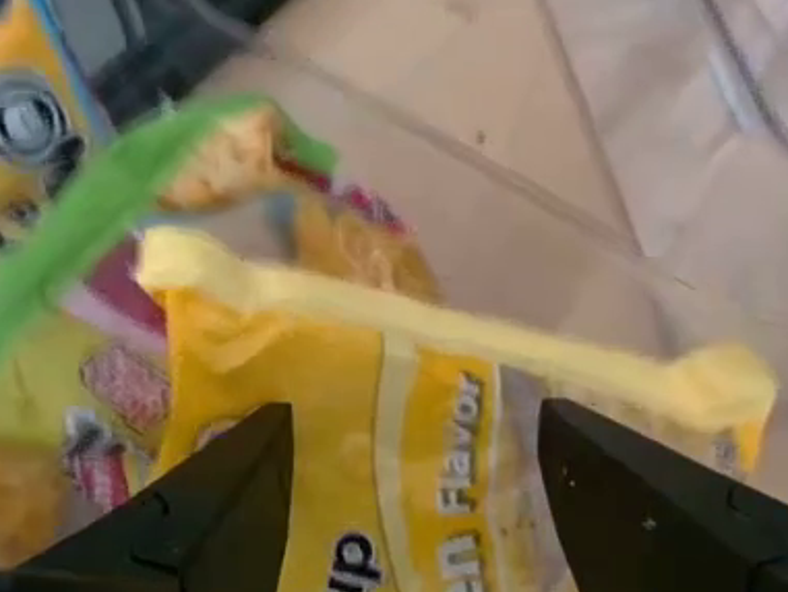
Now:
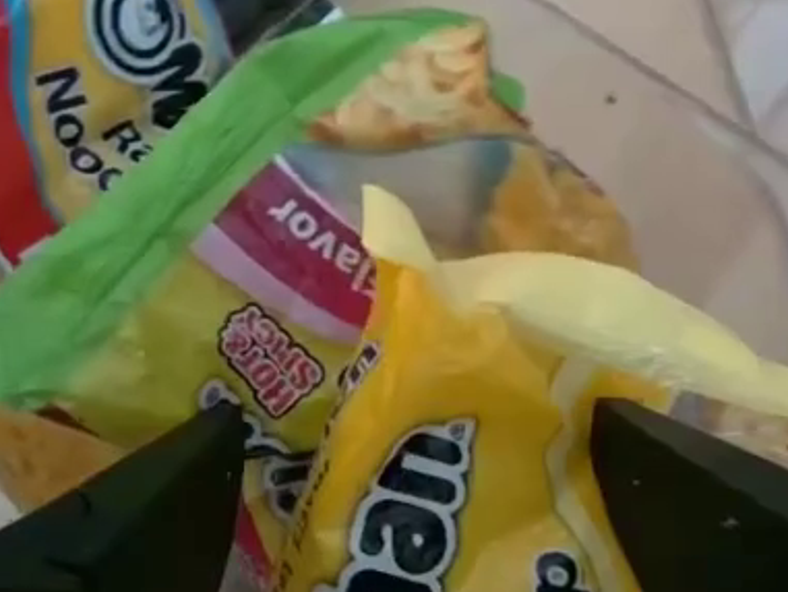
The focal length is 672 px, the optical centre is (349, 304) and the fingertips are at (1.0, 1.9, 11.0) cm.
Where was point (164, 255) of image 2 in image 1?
[39, 309]
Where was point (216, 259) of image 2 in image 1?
[83, 311]
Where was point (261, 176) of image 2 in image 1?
[119, 244]
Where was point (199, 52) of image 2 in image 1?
[78, 143]
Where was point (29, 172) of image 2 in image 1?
out of view
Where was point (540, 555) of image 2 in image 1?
[341, 532]
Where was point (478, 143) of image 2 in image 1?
[271, 199]
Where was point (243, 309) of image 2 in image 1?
[106, 350]
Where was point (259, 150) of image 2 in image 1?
[116, 223]
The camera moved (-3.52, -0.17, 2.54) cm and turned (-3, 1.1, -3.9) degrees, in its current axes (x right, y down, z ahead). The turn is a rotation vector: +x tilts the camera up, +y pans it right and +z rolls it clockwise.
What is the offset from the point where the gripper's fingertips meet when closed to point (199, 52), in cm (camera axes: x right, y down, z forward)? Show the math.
In image 1: (78, 143)
Lens distortion: small
Without the rotation = (78, 143) rotated by (3, -1.1, 3.9) degrees = (72, 85)
Parallax in x = 72 − 199 = -127 px
Pixels from centre = 72 − 349 = -277 px
Depth = (focal length × move right − pixels from centre × move ahead) / parallax = (672 × (-3.52) − (-277) × 2.54) / (-127) = (-2365.44 − (-703.58)) / (-127) = -1661.86 / (-127) = 13.1 cm
Right of the camera = (x − centre x) × depth / focal length = (199 − 349) × 13.1 / 672 = -2.9 cm
Down from the camera = (y − centre y) × depth / focal length = (52 − 304) × 13.1 / 672 = -4.9 cm
From the fingertips = (right, down, depth) − fingertips = (-2.9, -4.9, 13.1) − (1.0, 1.9, 11.0) = (-3.9, -6.8, 2.1) cm
Is that point where the fingertips would close? no
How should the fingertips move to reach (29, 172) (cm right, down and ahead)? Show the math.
In image 1: out of view, so can't triangulate
Depth by eye ≈ 10.7 cm
Right of the camera = (x − centre x) × depth / focal length = (29 − 349) × 10.7 / 672 = -5.1 cm
Down from the camera = (y − centre y) × depth / focal length = (172 − 304) × 10.7 / 672 = -2.1 cm
From the fingertips = (right, down, depth) − fingertips = (-5.1, -2.1, 10.7) − (1.0, 1.9, 11.0) = (-6.1, -4.0, -0.3) cm
Is that point where the fingertips would close? no
